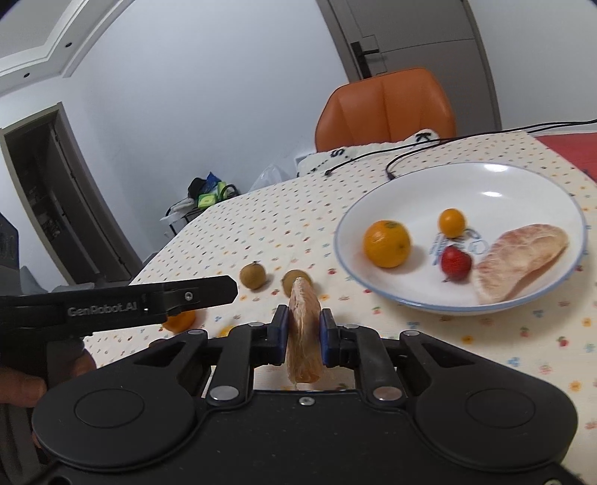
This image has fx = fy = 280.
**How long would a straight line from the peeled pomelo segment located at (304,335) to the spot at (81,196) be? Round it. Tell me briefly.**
About 3.0 meters apart.

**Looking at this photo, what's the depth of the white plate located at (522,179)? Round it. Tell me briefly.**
About 0.2 meters from the camera.

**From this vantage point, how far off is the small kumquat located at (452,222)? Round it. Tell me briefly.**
About 0.2 meters from the camera.

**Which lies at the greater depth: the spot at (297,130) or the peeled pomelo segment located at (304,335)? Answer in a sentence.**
It's the spot at (297,130).

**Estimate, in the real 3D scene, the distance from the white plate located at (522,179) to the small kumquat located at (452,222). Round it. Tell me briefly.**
0.1 meters or so.

